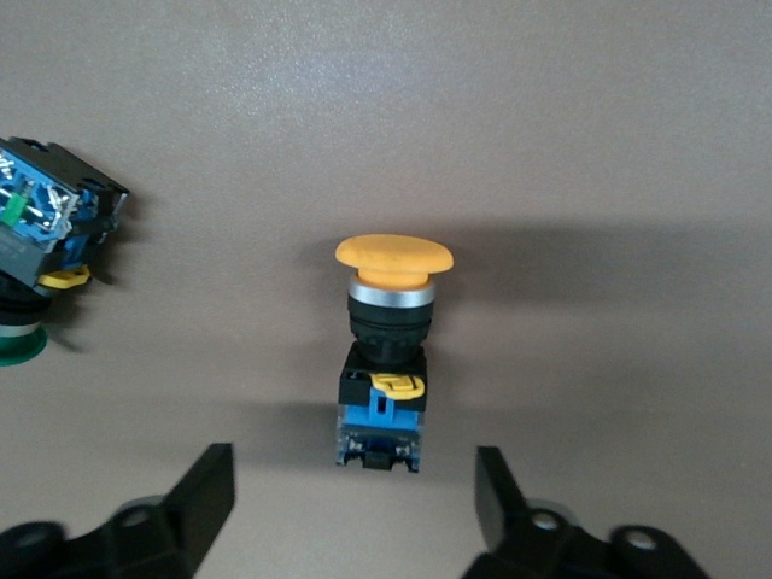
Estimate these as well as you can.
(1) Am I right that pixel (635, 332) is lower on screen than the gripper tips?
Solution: No.
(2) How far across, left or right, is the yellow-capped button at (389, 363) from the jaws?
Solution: It's 0.4 inches right.
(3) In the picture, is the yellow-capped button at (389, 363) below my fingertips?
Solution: No.
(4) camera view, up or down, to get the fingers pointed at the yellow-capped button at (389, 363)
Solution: Nudge it up.
